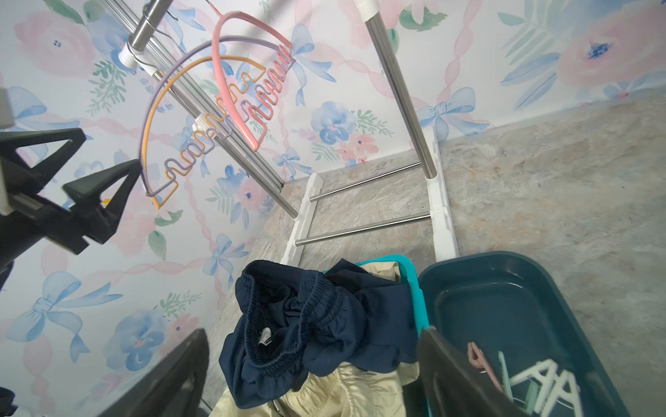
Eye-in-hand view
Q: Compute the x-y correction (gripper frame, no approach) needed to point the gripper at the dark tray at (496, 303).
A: 26.8 cm right and 19.0 cm down
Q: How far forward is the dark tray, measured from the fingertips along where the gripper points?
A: 19.7 cm
